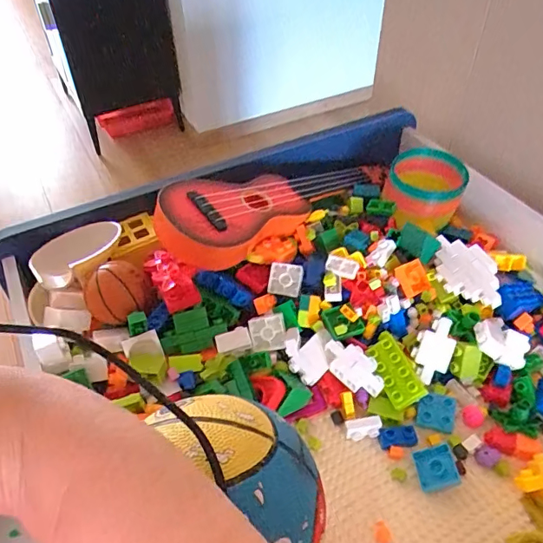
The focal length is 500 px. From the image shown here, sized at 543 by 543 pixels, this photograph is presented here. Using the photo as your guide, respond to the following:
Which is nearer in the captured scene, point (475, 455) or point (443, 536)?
point (443, 536)

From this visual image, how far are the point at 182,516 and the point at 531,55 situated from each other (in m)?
0.950

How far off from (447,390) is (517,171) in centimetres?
73.8

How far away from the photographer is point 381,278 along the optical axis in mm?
509

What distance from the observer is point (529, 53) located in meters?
0.870

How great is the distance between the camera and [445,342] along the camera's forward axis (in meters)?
0.461

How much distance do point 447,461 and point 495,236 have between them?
0.936ft

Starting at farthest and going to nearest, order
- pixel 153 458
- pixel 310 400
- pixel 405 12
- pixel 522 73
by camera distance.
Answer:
pixel 522 73 → pixel 405 12 → pixel 310 400 → pixel 153 458

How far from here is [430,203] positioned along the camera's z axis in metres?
0.573

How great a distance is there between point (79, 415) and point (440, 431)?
0.319 m

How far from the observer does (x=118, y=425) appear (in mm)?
240

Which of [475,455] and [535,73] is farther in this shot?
[535,73]

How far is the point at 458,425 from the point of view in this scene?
450 millimetres

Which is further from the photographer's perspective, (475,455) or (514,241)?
(514,241)

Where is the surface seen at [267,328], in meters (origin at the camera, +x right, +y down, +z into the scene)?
(-0.004, 0.055, 0.478)

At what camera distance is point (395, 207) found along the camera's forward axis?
572mm

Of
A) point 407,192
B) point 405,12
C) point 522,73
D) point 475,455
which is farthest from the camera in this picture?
point 522,73

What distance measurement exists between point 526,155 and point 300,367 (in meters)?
0.814

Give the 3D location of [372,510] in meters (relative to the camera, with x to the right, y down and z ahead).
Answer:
(0.082, 0.193, 0.401)

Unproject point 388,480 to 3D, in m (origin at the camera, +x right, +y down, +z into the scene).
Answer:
(0.098, 0.175, 0.417)

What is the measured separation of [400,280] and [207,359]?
0.208 meters

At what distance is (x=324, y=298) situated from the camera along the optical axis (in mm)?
496

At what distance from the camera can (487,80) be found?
0.909 metres
